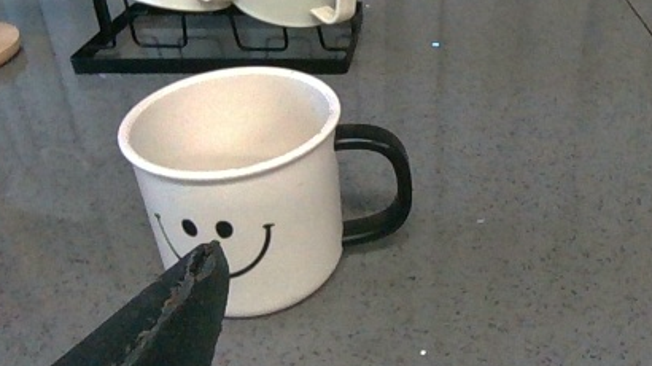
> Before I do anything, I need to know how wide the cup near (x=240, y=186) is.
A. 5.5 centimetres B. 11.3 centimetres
B. 11.3 centimetres
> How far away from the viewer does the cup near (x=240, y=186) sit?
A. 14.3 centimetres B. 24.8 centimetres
B. 24.8 centimetres
